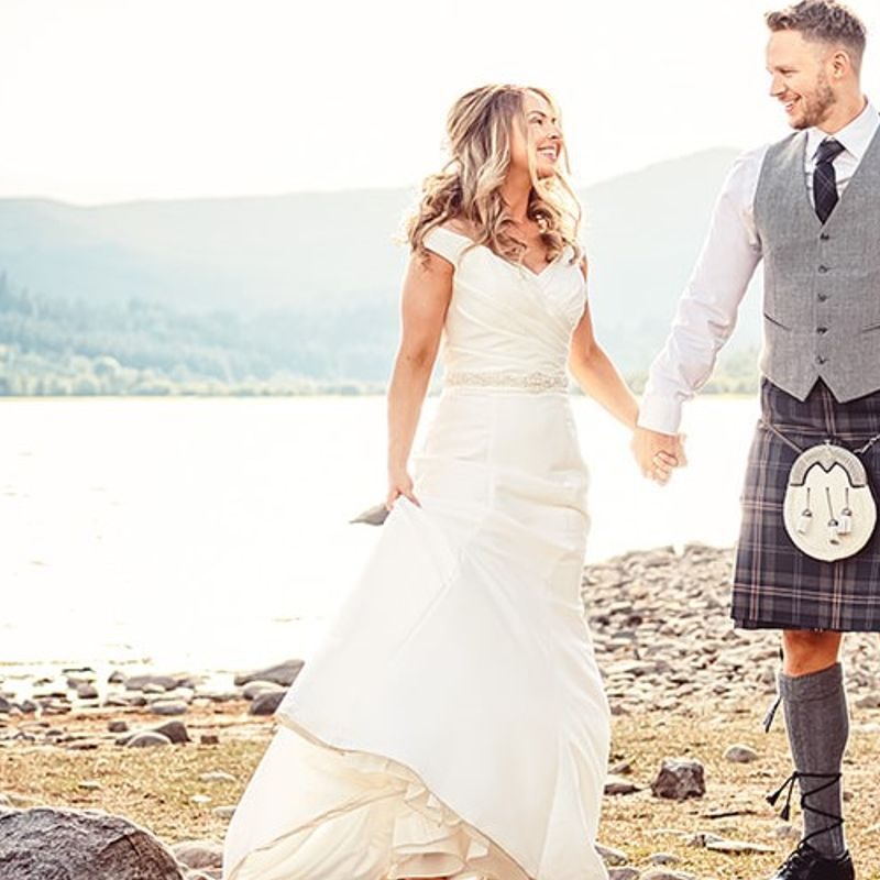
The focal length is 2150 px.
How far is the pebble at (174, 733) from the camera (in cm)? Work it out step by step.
Opposite edges: (152, 730), (187, 730)
Real size ≈ 14.9 cm
Size in the image = 187 − 152 = 35 px
Distance from the camera = focal length × real size / size in the image = 2150 × 14.9 / 35 = 915.3 cm
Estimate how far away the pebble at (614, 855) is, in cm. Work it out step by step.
Opposite edges: (596, 848), (628, 860)
Real size ≈ 9.7 cm
Size in the image = √((628 − 596)² + (860 − 848)²) = 34 px
Distance from the camera = focal length × real size / size in the image = 2150 × 9.7 / 34 = 613.4 cm
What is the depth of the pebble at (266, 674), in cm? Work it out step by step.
Opposite edges: (234, 684), (304, 663)
Real size ≈ 39.8 cm
Size in the image = √((304 − 234)² + (684 − 663)²) = 73 px
Distance from the camera = focal length × real size / size in the image = 2150 × 39.8 / 73 = 1172.2 cm
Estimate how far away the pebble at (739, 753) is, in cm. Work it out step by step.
Opposite edges: (724, 753), (758, 757)
Real size ≈ 12.4 cm
Size in the image = √((758 − 724)² + (757 − 753)²) = 34 px
Distance from the camera = focal length × real size / size in the image = 2150 × 12.4 / 34 = 784.1 cm
